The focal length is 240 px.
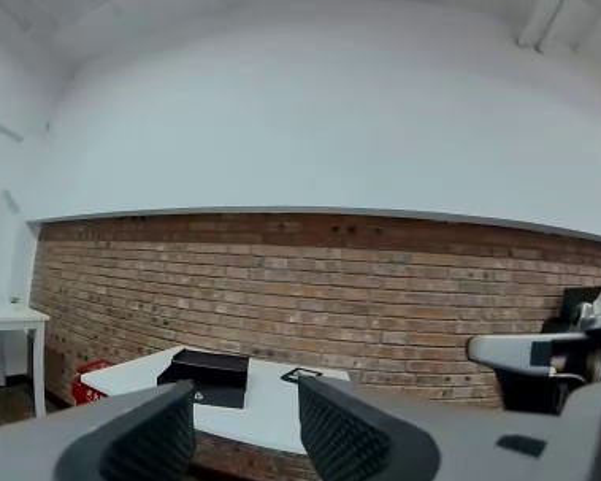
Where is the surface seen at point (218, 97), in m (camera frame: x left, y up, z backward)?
(0.423, 0.807, -1.173)

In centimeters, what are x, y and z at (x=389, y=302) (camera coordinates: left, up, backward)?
(-38.9, -26.1, -102.0)

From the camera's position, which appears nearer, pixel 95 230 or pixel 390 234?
pixel 390 234

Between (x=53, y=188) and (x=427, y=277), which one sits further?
(x=53, y=188)

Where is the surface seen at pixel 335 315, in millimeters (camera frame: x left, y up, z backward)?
(-157, -319, -1020)

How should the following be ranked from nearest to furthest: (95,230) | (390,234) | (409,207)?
1. (409,207)
2. (390,234)
3. (95,230)

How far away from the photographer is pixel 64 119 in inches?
52.71

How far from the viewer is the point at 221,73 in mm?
1218

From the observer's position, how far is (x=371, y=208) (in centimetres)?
98.3

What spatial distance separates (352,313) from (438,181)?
66.6 centimetres

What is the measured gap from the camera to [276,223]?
1133mm

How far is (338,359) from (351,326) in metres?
0.153

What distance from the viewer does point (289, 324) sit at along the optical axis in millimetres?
1021

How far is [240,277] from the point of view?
1.084 metres

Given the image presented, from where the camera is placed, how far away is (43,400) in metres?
0.724

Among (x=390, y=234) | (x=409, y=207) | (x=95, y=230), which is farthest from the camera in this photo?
(x=95, y=230)

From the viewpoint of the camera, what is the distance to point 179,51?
1324mm

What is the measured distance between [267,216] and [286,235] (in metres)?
0.134

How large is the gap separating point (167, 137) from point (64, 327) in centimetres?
147.6

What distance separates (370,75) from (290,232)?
3.007 feet

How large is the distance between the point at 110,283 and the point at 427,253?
170.6cm

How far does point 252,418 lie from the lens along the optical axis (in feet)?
1.586

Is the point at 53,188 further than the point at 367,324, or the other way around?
the point at 53,188
